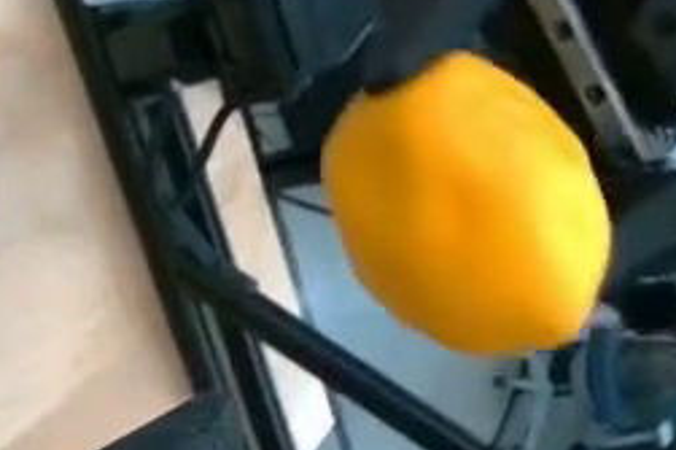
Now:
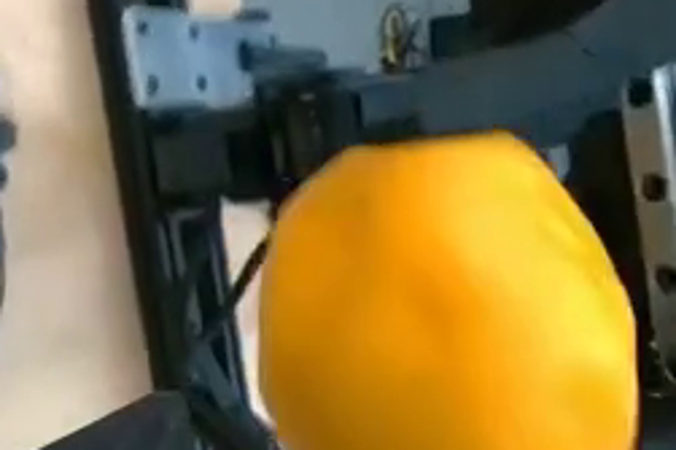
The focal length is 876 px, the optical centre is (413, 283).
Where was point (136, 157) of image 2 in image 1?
[92, 53]
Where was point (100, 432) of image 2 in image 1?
on the gripper
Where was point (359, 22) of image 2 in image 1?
out of view
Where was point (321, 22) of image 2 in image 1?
out of view
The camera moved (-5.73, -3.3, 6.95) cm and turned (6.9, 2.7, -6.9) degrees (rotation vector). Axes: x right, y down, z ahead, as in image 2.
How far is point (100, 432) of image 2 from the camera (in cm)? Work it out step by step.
Same point in image 1: it moves with the camera, so can't triangulate
Depth ≈ 9.2 cm
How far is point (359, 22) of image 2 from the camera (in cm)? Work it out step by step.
Same point in image 1: out of view, so can't triangulate
Depth ≈ 336.4 cm
